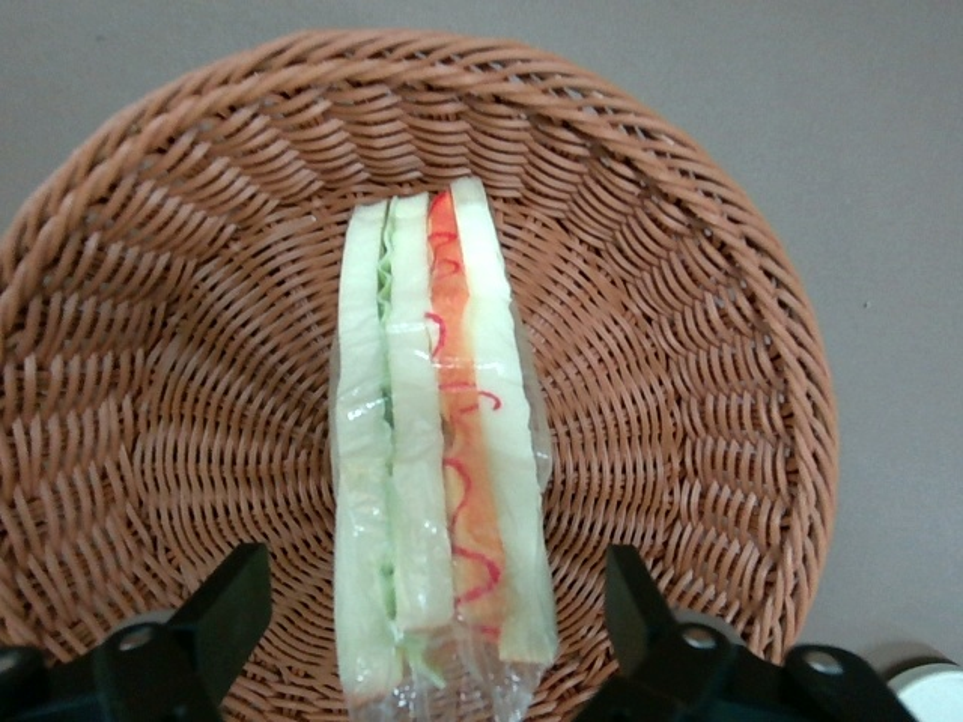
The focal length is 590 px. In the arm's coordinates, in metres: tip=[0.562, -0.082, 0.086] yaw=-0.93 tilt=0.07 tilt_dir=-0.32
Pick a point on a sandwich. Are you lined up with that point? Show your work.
Sandwich: pixel (435, 452)
Where the gripper would land: (442, 555)
Offset right in the picture ≈ -0.001 m
Offset up in the picture ≈ 0.036 m
Picture right, in the arm's axes = (cos(yaw), sin(yaw)) = (cos(-0.93), sin(-0.93)) = (0.598, -0.802)
Picture up, in the arm's axes = (-sin(yaw), cos(yaw)) = (0.802, 0.598)
Move = offset right * picture right + offset up * picture up = -0.001 * (0.598, -0.802) + 0.036 * (0.802, 0.598) = (0.028, 0.022) m
New position = tip + move = (0.562, -0.082) + (0.028, 0.022) = (0.590, -0.060) m
Distance to move = sqrt(0.028^2 + 0.022^2) = 0.036 m
Lined up (within 0.02 m)? 0.036 >= 0.02, so no
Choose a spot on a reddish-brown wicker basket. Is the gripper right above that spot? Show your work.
Reddish-brown wicker basket: pixel (167, 315)
Where the gripper would land: (442, 555)
Offset right in the picture ≈ -0.103 m
Offset up in the picture ≈ 0.066 m
Picture right, in the arm's axes = (cos(yaw), sin(yaw)) = (cos(-0.93), sin(-0.93)) = (0.598, -0.802)
Picture up, in the arm's axes = (-sin(yaw), cos(yaw)) = (0.802, 0.598)
Move = offset right * picture right + offset up * picture up = -0.103 * (0.598, -0.802) + 0.066 * (0.802, 0.598) = (-0.009, 0.122) m
New position = tip + move = (0.562, -0.082) + (-0.009, 0.122) = (0.553, 0.040) m
Distance to move = sqrt((-0.009)^2 + 0.122^2) = 0.122 m
Lined up (within 0.02 m)? 0.122 >= 0.02, so no
